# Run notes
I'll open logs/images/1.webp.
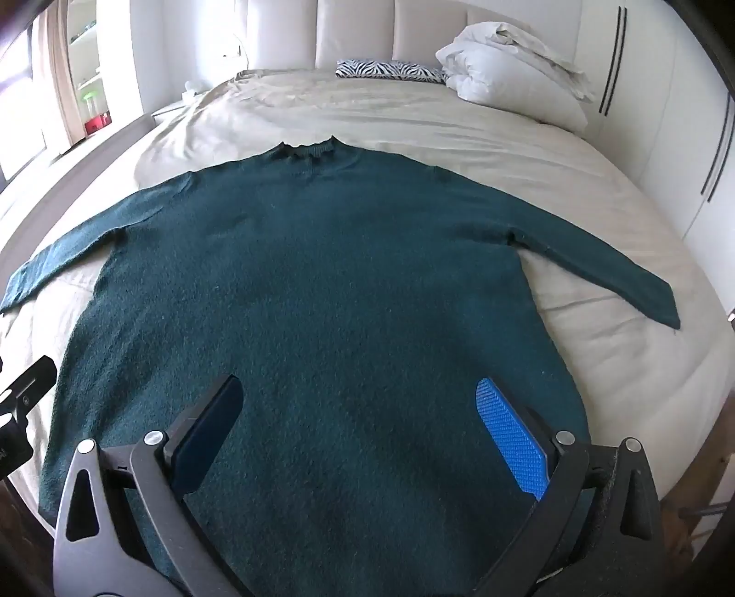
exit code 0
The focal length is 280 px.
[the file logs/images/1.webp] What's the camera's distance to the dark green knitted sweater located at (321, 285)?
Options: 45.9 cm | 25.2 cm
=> 25.2 cm
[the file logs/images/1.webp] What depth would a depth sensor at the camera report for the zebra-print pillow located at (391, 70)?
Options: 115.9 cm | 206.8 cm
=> 115.9 cm
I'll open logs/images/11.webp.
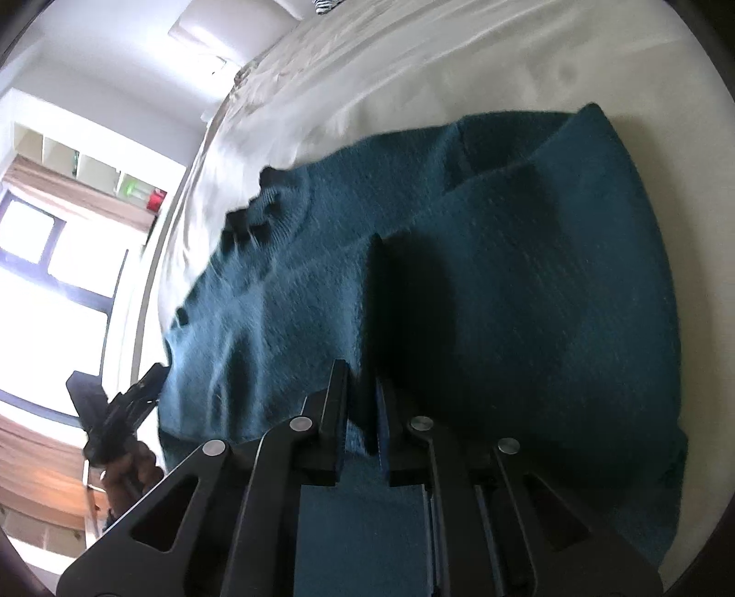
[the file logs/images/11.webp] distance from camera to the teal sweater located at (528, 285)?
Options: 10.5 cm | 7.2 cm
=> 10.5 cm
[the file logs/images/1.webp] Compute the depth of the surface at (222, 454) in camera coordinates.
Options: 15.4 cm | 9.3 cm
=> 15.4 cm
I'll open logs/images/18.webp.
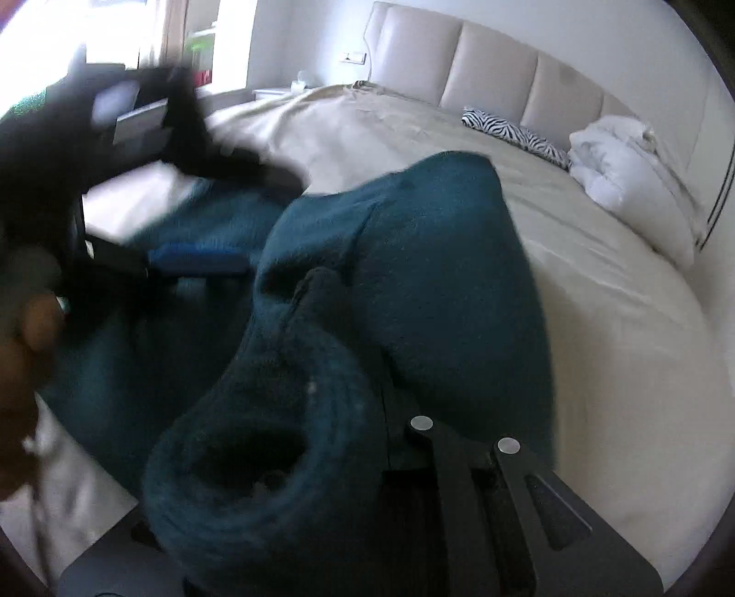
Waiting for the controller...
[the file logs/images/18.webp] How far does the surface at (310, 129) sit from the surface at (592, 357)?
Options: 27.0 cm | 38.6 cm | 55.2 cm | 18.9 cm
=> 55.2 cm
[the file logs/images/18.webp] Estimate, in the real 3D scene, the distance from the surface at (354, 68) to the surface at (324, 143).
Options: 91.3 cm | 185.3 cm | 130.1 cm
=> 185.3 cm
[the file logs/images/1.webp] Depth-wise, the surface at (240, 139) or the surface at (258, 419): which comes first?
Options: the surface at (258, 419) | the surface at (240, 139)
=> the surface at (258, 419)
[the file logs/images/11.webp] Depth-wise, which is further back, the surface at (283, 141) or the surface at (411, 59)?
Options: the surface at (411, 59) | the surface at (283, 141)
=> the surface at (283, 141)
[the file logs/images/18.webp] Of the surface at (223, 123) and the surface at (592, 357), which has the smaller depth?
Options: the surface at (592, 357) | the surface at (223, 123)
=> the surface at (592, 357)
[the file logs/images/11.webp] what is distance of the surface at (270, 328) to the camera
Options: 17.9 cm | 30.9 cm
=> 17.9 cm
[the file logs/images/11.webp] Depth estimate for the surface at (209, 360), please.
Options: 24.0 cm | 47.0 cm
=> 24.0 cm
